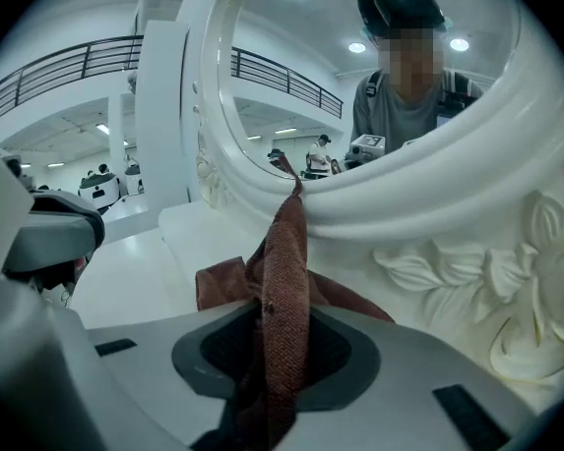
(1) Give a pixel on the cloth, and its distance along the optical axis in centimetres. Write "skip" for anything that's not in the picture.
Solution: (282, 290), 8 cm
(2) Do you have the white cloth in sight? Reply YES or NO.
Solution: NO
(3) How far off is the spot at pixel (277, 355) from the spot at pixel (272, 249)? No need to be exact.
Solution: about 6 cm
